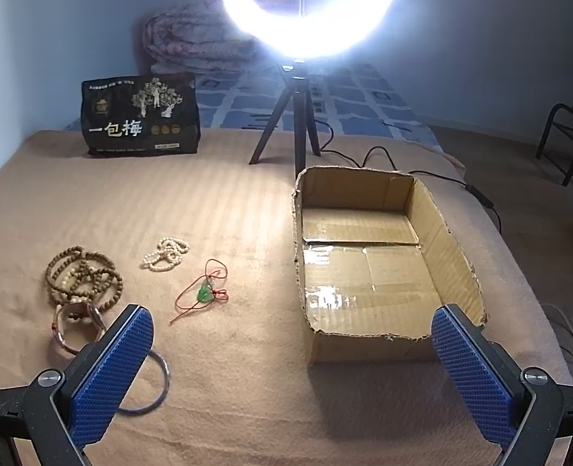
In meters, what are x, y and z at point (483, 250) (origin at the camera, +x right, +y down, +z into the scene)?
(0.286, 0.030, 0.424)

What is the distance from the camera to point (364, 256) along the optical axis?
396mm

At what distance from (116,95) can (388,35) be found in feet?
4.823

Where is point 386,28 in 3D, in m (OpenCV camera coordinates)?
(0.518, -1.046, 1.422)

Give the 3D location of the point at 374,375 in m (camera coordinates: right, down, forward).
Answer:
(0.081, 0.133, 0.281)

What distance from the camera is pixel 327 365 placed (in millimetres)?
290

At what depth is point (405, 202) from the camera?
462 mm

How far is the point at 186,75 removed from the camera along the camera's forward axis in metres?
0.526

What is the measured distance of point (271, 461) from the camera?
21.8 centimetres

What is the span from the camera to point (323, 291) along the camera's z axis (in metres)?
0.354

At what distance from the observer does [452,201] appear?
0.520m

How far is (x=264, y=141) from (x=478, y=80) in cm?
165.6

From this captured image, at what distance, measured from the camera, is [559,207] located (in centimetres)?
113.6

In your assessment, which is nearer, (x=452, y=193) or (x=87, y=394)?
(x=87, y=394)

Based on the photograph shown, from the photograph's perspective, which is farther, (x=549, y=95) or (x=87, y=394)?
(x=549, y=95)

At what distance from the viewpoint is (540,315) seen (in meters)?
0.331

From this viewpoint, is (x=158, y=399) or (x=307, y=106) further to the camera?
(x=307, y=106)

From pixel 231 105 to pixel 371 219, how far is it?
58.5 centimetres

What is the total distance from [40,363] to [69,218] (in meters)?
0.246

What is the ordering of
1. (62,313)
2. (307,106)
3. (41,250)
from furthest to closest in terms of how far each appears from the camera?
(307,106)
(41,250)
(62,313)

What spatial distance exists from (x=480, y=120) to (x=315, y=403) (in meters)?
1.993

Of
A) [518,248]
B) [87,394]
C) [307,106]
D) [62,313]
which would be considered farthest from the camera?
[518,248]

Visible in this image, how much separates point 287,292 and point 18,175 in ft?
1.954
